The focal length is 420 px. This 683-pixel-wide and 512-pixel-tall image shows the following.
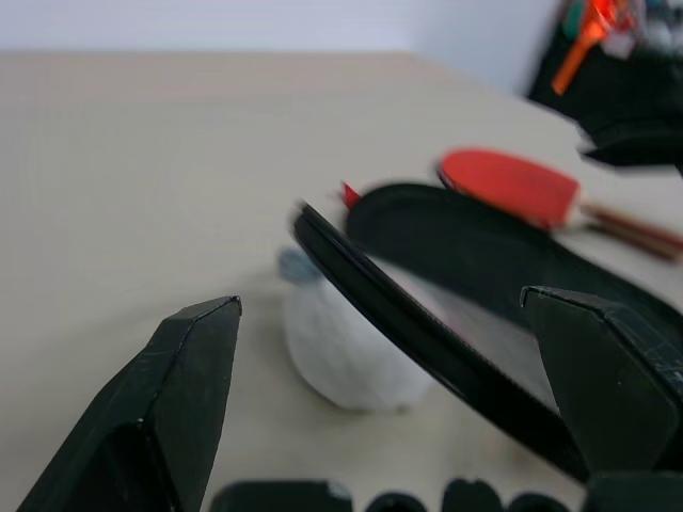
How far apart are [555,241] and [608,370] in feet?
1.036

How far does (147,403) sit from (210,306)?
3.3 cm

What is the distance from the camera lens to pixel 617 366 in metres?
0.070

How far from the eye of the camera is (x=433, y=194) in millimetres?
382

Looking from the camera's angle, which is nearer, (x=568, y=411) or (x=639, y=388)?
(x=639, y=388)

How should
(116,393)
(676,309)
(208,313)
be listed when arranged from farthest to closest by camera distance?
(676,309)
(208,313)
(116,393)

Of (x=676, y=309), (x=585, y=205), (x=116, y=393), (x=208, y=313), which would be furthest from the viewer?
(x=585, y=205)

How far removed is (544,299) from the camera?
0.330ft

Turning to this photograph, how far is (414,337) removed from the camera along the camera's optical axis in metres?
0.097

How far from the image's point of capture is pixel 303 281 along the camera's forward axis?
17.6 cm

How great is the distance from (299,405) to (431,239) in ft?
0.590

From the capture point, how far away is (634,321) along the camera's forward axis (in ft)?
0.239

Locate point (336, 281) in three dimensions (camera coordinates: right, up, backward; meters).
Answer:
(-0.001, -0.006, -0.111)

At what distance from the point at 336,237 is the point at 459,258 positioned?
22.0cm

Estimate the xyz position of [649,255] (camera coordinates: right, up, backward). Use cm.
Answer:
(28.8, 0.4, -38.6)

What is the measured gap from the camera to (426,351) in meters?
0.095

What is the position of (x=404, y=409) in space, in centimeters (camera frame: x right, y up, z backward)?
(3.1, -7.4, -20.5)

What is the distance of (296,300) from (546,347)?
0.347ft

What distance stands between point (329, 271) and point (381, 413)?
11.5 cm

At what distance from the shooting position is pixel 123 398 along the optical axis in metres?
0.061

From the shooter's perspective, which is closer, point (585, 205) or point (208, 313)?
point (208, 313)

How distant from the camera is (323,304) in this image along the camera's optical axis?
0.167 m

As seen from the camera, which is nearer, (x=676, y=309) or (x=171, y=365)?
(x=171, y=365)
